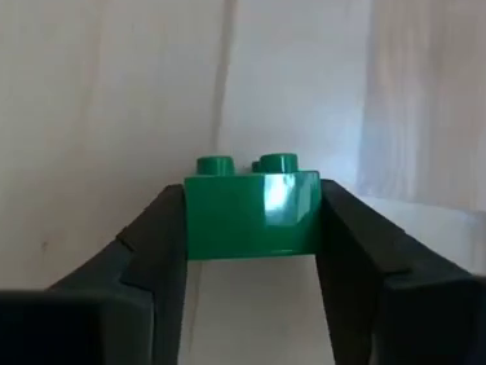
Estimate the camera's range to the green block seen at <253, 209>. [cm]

That's 9.5 centimeters.

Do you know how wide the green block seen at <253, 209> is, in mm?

I'd say 20 millimeters.

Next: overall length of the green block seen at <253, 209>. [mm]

My estimate is 30 millimeters.

